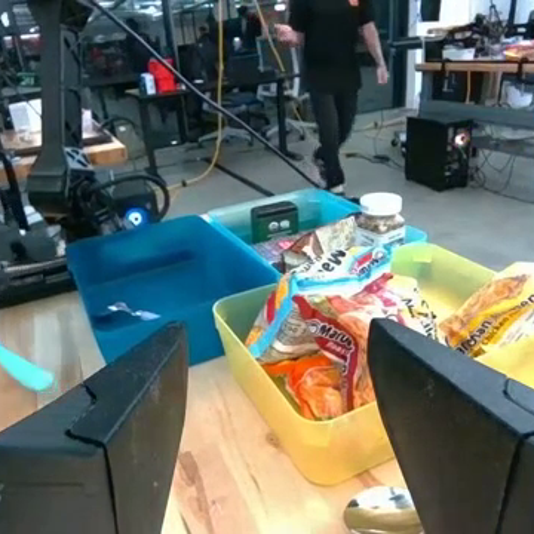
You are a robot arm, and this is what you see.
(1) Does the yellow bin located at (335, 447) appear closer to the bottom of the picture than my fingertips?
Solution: yes
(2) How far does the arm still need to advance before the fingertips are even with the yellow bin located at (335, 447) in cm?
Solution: 15.6 cm
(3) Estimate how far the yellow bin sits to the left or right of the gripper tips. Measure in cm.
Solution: right: 5.1 cm
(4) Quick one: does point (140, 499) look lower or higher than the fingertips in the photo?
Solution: lower
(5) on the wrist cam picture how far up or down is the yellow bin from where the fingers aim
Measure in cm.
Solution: down: 16.7 cm
